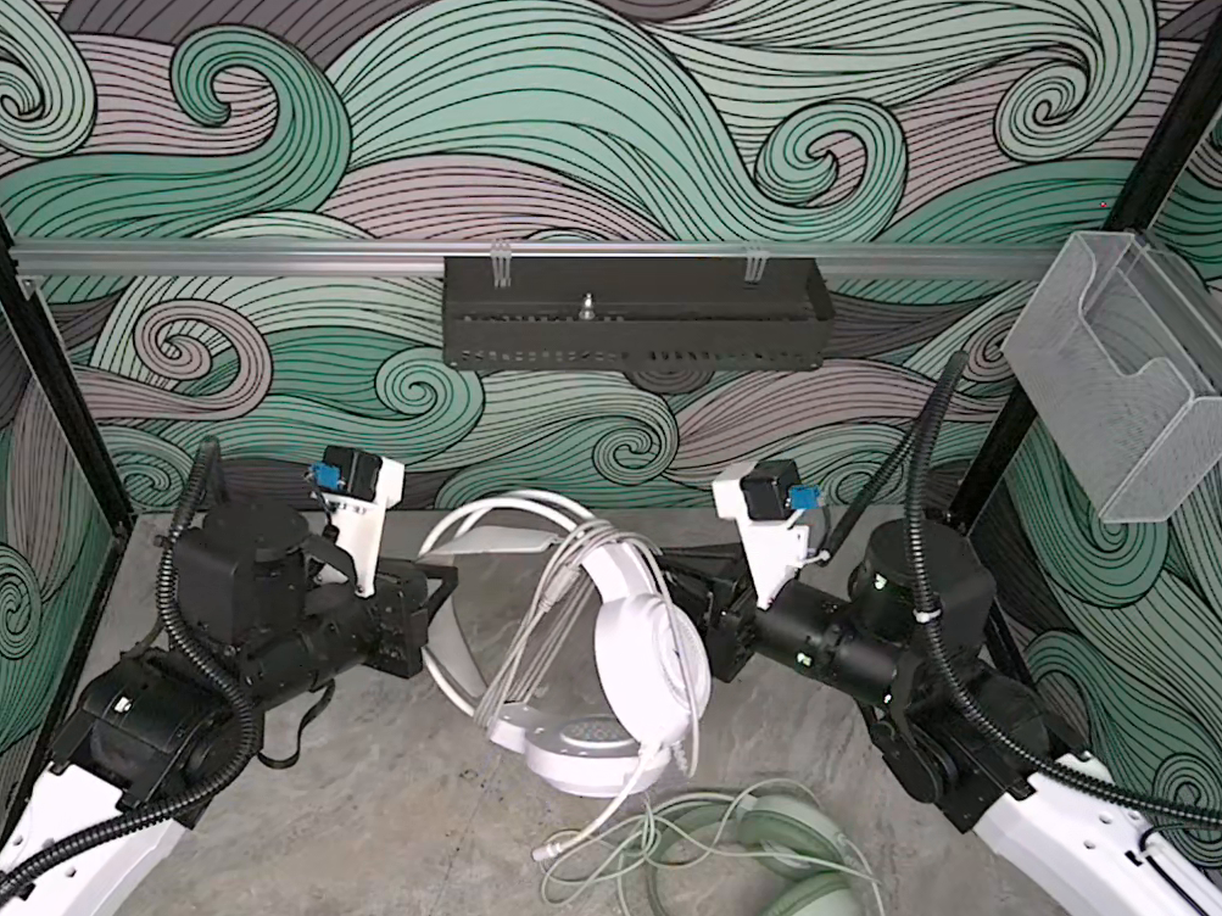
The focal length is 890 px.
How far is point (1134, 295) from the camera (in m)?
0.91
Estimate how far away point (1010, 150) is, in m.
0.91
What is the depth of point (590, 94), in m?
0.87
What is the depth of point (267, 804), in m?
0.96
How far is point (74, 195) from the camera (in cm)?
94.2
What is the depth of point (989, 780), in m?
0.48
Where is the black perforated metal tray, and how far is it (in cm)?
(649, 319), 97.7 cm
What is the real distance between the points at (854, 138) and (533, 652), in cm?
68.2
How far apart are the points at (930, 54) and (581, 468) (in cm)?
60.0
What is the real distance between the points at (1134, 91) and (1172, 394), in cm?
34.8
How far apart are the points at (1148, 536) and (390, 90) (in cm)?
91.4
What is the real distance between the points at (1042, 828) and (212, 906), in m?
0.74
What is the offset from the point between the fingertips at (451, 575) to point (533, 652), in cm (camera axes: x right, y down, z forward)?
5.9, 5.2, -7.8
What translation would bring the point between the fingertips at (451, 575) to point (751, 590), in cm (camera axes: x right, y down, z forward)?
20.2, 1.1, -8.2
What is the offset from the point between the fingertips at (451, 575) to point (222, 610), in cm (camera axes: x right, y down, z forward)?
-10.8, 2.1, -20.2
